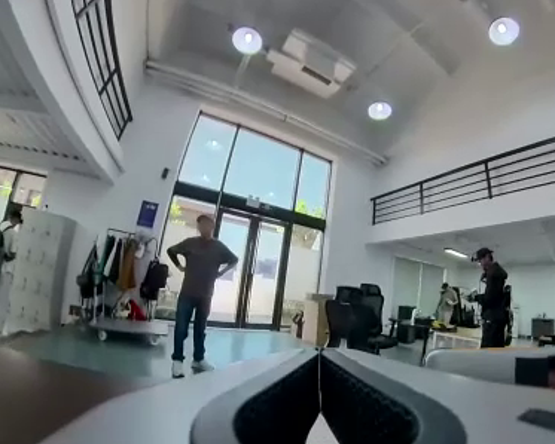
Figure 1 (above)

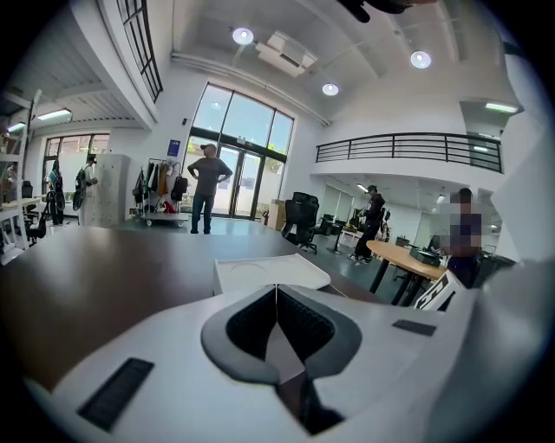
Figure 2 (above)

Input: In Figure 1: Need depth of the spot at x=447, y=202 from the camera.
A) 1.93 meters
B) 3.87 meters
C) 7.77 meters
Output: B)
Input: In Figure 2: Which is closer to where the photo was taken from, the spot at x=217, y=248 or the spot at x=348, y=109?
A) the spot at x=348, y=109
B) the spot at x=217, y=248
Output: B)
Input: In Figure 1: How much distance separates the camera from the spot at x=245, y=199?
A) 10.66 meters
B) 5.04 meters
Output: B)
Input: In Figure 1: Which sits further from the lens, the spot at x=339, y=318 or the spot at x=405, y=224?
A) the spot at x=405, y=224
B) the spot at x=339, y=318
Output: A)
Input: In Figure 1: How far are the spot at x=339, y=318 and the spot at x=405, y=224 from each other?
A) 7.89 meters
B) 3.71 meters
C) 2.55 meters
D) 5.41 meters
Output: B)
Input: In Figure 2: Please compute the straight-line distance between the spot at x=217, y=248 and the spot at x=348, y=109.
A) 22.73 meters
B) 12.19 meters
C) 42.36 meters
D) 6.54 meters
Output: D)
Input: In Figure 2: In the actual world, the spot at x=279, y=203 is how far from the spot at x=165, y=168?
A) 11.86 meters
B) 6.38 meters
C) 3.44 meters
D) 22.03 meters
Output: C)
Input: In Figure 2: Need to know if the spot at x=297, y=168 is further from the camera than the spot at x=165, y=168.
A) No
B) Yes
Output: B)
